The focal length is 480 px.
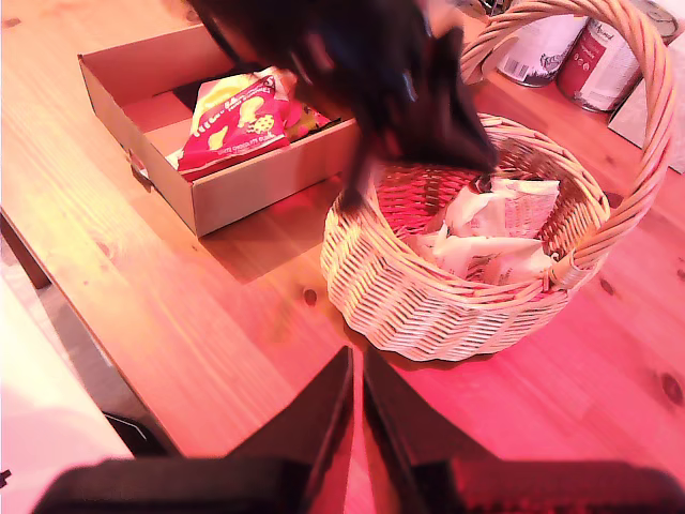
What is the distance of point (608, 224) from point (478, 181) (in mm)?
131

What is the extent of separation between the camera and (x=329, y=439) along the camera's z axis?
3.33 inches

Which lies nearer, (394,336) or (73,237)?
(394,336)

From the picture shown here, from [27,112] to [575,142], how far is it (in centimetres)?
62.6

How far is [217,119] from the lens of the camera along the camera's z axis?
0.466m

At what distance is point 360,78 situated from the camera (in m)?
0.227

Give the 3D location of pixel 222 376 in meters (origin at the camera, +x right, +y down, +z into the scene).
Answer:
(-0.096, 0.088, 0.367)

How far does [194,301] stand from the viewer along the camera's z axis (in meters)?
0.399

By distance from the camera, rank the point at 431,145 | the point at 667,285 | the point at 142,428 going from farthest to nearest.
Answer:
the point at 142,428 → the point at 667,285 → the point at 431,145

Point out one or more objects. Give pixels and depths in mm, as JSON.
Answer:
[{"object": "shallow cardboard box", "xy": [256, 182], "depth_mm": 425}, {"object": "red bag", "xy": [237, 135], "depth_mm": 438}, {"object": "wooden tabletop", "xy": [192, 311], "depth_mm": 393}]

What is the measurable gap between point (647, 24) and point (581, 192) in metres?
0.166

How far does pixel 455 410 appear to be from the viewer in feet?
1.259

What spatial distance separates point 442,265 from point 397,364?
10.3 centimetres

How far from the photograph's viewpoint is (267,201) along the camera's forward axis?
18.05 inches

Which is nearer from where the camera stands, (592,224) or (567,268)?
(567,268)

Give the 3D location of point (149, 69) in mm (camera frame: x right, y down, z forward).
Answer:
(-206, -196, 502)

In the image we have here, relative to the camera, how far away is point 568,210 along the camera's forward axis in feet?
1.348

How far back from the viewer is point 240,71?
57.6 cm
